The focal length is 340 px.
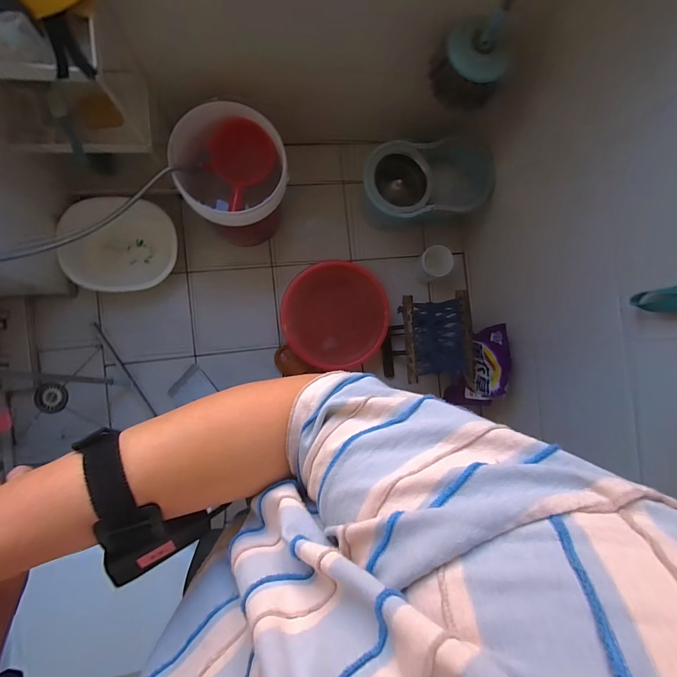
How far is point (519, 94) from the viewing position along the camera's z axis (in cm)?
102.2

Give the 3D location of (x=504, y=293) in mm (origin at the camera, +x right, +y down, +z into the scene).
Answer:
(601, -162, 1245)

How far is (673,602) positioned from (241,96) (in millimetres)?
1292

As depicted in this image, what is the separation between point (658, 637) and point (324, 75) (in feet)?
4.31

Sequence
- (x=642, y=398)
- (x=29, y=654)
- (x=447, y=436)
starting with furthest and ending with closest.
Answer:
1. (x=642, y=398)
2. (x=29, y=654)
3. (x=447, y=436)

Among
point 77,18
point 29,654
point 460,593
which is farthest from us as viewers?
point 77,18

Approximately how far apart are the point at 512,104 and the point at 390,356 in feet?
2.96

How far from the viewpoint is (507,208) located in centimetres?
116.4

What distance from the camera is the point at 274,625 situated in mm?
156

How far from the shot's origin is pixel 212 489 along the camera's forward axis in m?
0.23

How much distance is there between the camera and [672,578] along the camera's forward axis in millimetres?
100

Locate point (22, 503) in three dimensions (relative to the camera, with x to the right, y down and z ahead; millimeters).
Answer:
(-176, 92, 192)

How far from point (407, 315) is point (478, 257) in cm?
46.3

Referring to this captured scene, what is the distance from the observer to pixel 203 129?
3.047 ft

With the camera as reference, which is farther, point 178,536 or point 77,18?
point 77,18

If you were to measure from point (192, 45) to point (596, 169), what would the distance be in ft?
3.60

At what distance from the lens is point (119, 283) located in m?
1.21

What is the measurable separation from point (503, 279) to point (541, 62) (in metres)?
0.62

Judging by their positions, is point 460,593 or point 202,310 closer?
point 460,593

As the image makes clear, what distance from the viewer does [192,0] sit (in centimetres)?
83.9

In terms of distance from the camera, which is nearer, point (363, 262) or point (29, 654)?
point (29, 654)

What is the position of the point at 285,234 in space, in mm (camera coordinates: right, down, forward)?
(-198, -389, 1292)

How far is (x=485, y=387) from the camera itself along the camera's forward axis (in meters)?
1.20
